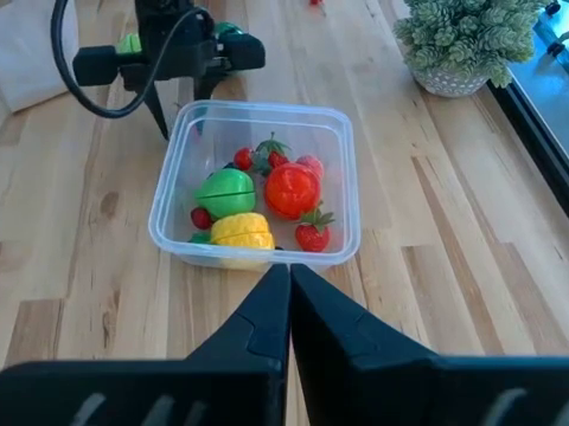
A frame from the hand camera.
Query: Ignore everything else; how wide is the red tomato at pixel (292, 185)?
Result: about 5.3 centimetres
Query: Measure the straight-line distance from the strawberry at pixel (313, 232) to the container at pixel (218, 126).
Result: about 14.8 centimetres
Query: How far from the camera would you say the strawberry at pixel (313, 232) is?
Result: about 35.7 centimetres
